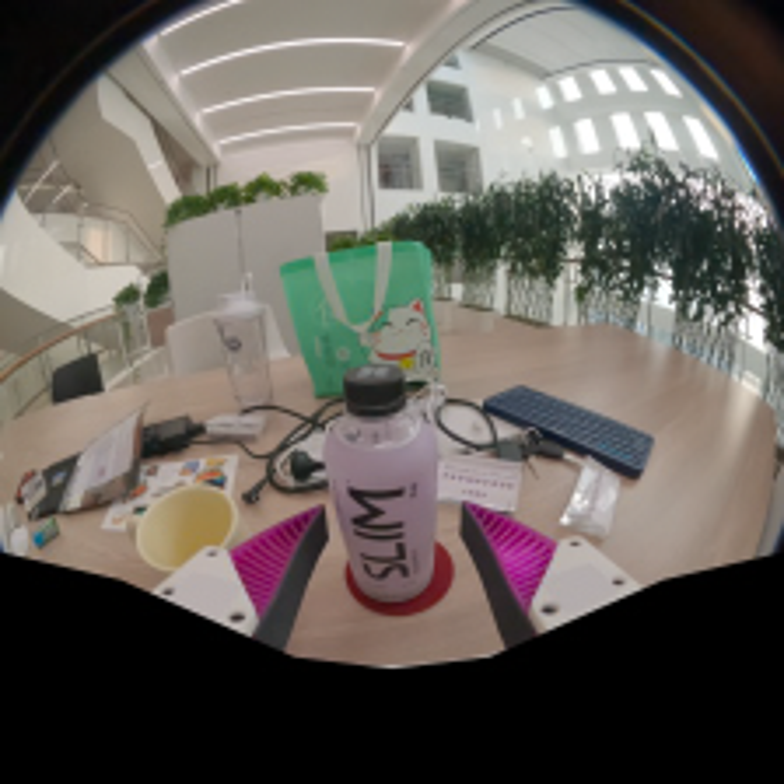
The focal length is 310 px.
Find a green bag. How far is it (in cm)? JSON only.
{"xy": [362, 299], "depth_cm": 48.5}
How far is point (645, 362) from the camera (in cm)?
67.8
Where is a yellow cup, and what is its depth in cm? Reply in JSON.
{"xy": [183, 526], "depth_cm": 18.7}
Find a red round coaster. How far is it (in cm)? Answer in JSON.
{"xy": [351, 589], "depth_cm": 20.3}
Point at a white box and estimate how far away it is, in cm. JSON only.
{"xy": [236, 425], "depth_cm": 43.5}
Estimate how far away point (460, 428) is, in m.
0.415
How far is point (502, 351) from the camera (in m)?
0.792
